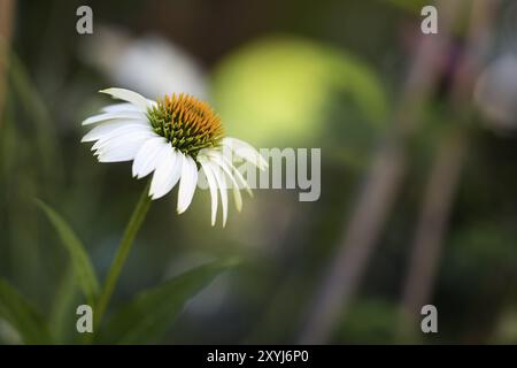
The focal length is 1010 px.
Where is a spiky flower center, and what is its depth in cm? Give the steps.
Pixel: (186, 123)
Edge pixels: (151, 108), (221, 138)
Apparent span = sqrt((221 - 151)^2 + (138 - 108)^2) = 76 px
Real span ≈ 3.4 cm
Distance from the camera = focal length * real span / apparent span = 1010 * 3.4 / 76 = 45.2 cm
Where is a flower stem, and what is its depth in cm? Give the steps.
Pixel: (122, 254)
Edge pixels: (94, 329), (149, 181)
Apparent span = sqrt((149 - 94)^2 + (329 - 181)^2) = 158 px
Real span ≈ 6.8 cm
Distance from the camera = focal length * real span / apparent span = 1010 * 6.8 / 158 = 43.5 cm
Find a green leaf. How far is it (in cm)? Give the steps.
Pixel: (160, 306)
Edge pixels: (102, 342), (233, 259)
Apparent span = sqrt((233 - 102)^2 + (342 - 259)^2) = 155 px
Real span ≈ 7.1 cm
Distance from the camera = focal length * real span / apparent span = 1010 * 7.1 / 155 = 46.3 cm
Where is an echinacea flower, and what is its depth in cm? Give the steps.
Pixel: (171, 146)
Edge pixels: (91, 116), (249, 190)
Apparent span = sqrt((249 - 91)^2 + (190 - 116)^2) = 174 px
Real span ≈ 7.6 cm
Distance from the camera = focal length * real span / apparent span = 1010 * 7.6 / 174 = 44.1 cm
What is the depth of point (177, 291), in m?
0.46
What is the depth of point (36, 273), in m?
0.68
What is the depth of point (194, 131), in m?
0.45
